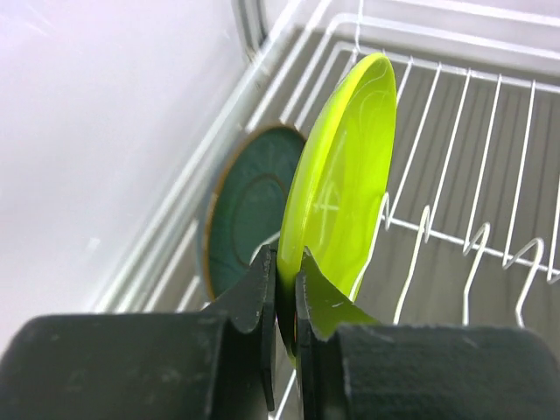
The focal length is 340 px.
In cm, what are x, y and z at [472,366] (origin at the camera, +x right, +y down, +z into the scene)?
(1.7, 1.4, 3.1)

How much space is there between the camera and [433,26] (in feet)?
1.174

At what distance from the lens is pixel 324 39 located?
1.302 ft

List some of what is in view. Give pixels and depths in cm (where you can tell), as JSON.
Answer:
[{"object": "green plate", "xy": [346, 175], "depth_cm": 19.6}, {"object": "dark teal plate", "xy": [248, 206]}]

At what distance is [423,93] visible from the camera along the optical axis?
35.2 cm

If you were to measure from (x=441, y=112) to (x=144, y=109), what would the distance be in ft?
0.954

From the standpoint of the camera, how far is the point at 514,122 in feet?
1.072

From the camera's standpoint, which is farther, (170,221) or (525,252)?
(170,221)

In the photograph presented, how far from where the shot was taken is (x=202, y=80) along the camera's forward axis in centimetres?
39.0

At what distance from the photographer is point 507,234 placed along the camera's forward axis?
0.281 metres

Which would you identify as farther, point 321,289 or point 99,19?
point 99,19

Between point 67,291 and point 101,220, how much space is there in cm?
6.9

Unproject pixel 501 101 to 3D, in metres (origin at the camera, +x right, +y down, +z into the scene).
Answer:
(0.218, -0.109, 0.339)

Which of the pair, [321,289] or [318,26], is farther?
[318,26]

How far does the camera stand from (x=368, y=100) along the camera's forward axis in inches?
7.01

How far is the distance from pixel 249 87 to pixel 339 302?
0.349m

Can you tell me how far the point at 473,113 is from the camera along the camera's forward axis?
13.20 inches

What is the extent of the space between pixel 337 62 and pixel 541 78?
209 mm
